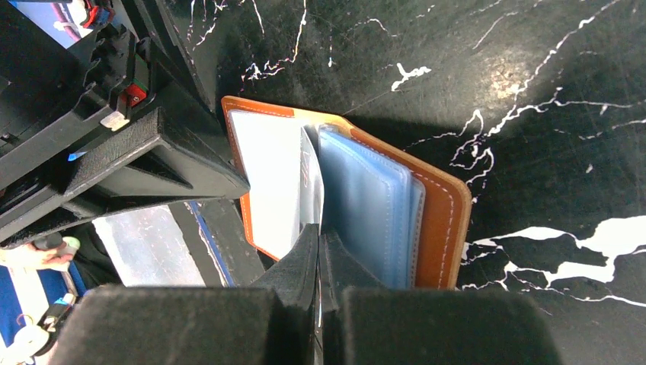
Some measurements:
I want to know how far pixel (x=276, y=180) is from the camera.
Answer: approximately 184mm
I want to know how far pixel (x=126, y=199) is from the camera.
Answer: approximately 175mm
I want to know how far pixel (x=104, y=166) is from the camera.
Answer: approximately 142mm
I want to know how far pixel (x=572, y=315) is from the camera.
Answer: approximately 109mm
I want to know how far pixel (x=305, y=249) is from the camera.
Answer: approximately 107mm
